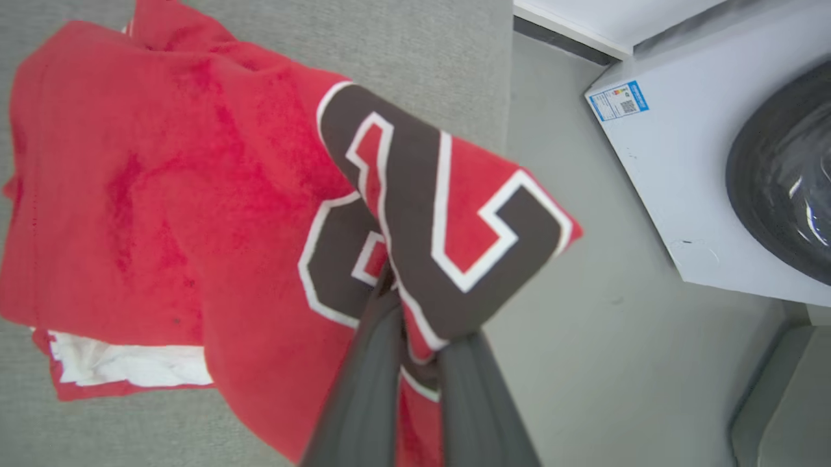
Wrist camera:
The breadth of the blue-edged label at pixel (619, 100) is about 7.3 cm.
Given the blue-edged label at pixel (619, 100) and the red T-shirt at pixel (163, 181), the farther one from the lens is the blue-edged label.
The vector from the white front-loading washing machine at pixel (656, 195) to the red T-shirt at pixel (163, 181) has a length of 98.9 cm.
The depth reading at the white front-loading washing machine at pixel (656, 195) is 79.8 cm.
